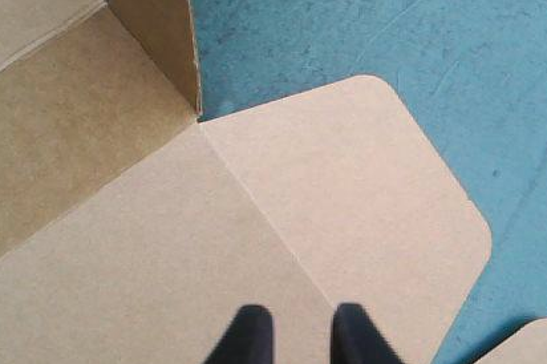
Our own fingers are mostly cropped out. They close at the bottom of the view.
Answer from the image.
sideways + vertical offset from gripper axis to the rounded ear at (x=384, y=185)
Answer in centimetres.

Move the gripper 5.0 centimetres to the right and 5.8 centimetres down.

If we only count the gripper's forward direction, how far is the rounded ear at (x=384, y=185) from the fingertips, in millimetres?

Around 234 millimetres to go.

